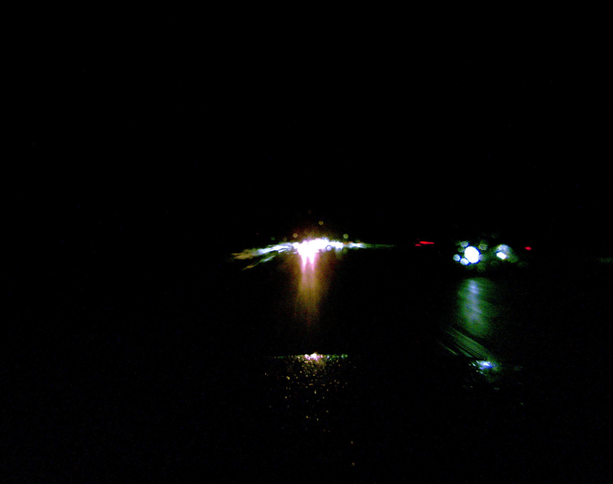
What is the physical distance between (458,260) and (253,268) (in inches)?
471

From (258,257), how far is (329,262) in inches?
380

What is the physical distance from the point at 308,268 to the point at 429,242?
25.1 feet

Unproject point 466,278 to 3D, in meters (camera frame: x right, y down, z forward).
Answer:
(6.47, 1.38, 8.74)

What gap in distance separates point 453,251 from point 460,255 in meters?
0.40

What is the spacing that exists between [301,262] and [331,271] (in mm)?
6489

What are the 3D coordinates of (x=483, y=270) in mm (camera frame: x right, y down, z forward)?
(8609, 1295, 10537)

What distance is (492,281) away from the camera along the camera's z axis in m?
8.08

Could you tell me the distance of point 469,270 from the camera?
430 inches

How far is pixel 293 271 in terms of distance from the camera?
12.4 metres

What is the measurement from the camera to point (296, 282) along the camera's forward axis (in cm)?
911

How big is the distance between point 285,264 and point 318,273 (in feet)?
19.1

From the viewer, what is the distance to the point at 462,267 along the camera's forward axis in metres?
11.3

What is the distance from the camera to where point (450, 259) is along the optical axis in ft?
36.3

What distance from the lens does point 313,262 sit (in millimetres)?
17132

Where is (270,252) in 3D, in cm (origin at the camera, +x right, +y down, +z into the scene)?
(-561, 126, 3267)

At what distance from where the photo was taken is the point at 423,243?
13102 mm

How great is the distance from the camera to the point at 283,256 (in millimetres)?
26298

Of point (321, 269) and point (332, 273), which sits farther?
point (321, 269)
